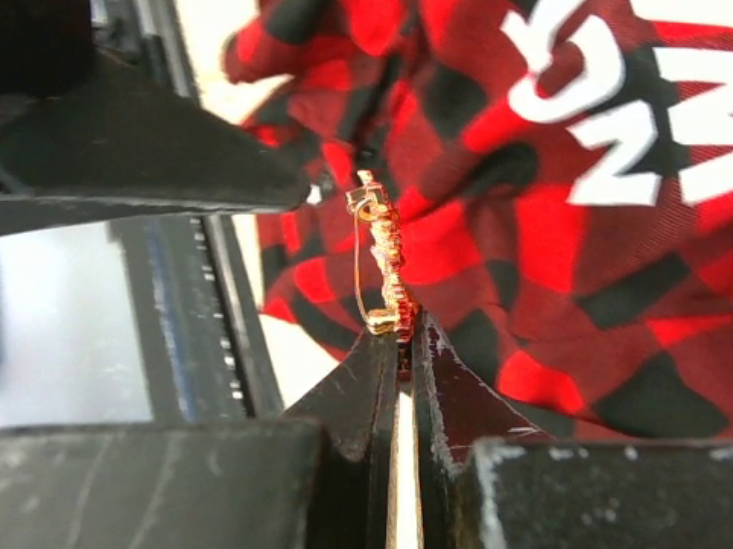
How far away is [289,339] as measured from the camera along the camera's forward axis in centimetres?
39.4

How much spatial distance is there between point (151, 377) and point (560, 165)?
1.315 feet

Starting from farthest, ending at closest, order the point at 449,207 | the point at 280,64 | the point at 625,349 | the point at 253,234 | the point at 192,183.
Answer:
the point at 253,234, the point at 280,64, the point at 449,207, the point at 625,349, the point at 192,183

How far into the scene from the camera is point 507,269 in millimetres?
252

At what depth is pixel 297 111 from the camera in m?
0.356

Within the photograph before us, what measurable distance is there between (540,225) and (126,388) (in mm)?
434

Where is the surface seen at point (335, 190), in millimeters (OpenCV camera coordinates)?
(-18, -51, 361)

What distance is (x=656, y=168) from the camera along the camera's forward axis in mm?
165

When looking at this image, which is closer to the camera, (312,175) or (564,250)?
(564,250)

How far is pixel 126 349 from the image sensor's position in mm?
536

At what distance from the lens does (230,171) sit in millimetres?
159

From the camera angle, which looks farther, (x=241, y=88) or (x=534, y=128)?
(x=241, y=88)

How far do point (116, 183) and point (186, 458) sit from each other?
12.8 centimetres

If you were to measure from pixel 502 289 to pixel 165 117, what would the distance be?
0.158 metres

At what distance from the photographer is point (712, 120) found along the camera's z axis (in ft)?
0.499

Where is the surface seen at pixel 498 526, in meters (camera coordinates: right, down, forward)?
(0.007, 0.014, 0.033)

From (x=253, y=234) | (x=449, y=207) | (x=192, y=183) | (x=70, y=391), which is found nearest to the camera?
(x=192, y=183)

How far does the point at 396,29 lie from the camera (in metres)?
0.294

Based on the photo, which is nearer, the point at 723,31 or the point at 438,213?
the point at 723,31

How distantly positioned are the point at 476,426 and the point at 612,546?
0.048m

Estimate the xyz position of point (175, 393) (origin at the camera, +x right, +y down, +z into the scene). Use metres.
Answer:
(-0.146, 0.091, 0.476)

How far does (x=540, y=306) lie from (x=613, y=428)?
0.063 meters

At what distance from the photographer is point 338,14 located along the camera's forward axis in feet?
1.046
